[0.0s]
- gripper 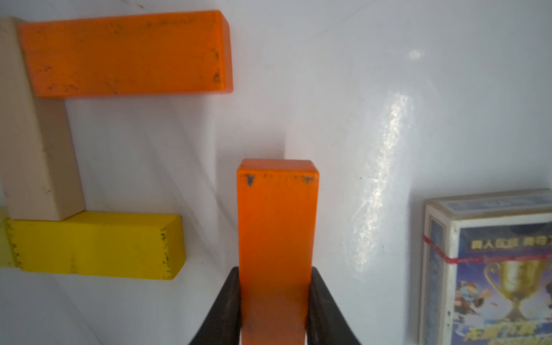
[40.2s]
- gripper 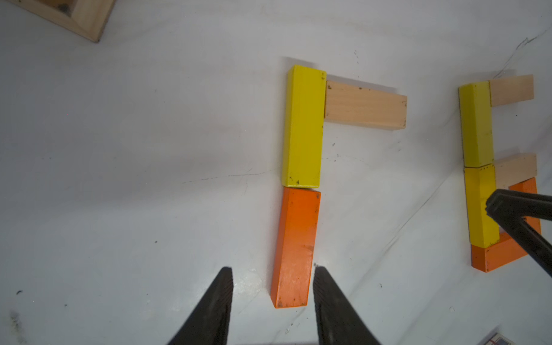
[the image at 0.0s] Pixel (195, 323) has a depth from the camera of 13.3 cm.
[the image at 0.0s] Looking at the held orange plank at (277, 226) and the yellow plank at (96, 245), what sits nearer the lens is the held orange plank.
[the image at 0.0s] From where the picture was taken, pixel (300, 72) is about 9.3 cm away.
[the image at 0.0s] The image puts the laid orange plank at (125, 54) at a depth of 8.2 cm.
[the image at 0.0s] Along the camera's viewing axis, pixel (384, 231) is 11.0 cm out.
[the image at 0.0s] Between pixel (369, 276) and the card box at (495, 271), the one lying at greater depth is pixel (369, 276).
